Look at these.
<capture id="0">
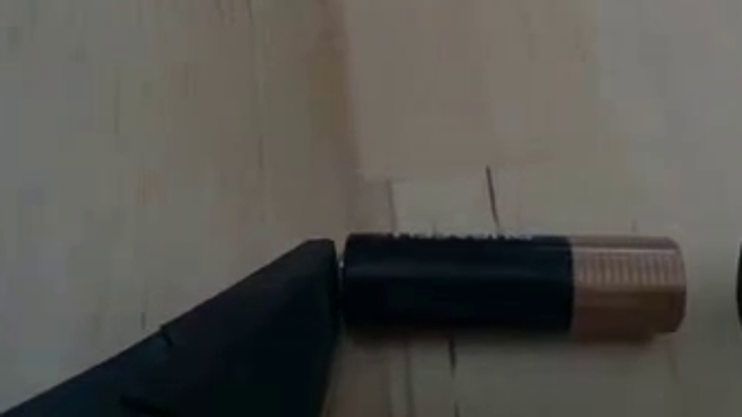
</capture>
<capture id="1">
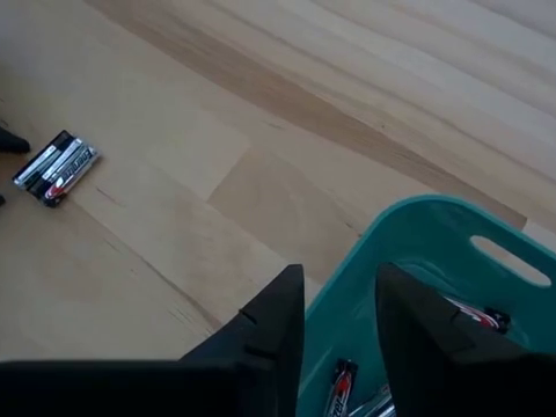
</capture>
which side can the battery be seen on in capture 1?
Left
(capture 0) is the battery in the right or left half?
Right
